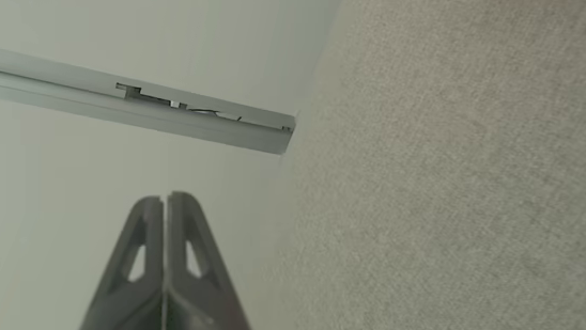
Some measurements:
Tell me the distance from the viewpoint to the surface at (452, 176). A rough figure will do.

About 0.23 metres

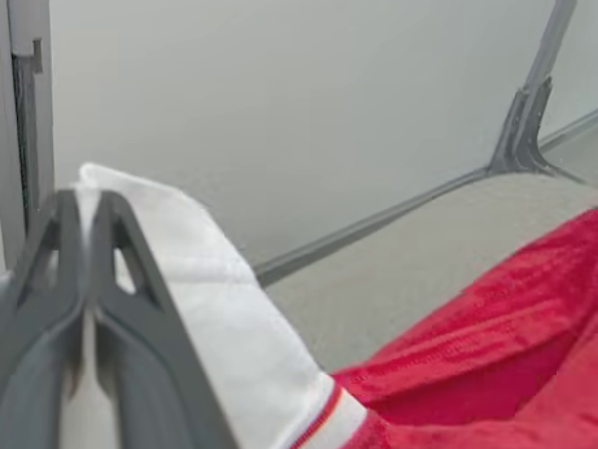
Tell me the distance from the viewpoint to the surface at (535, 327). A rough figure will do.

About 0.33 metres

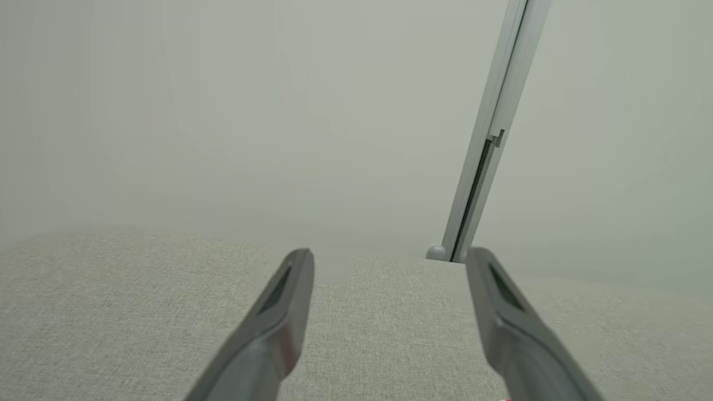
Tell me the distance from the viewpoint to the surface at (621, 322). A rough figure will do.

About 0.36 metres

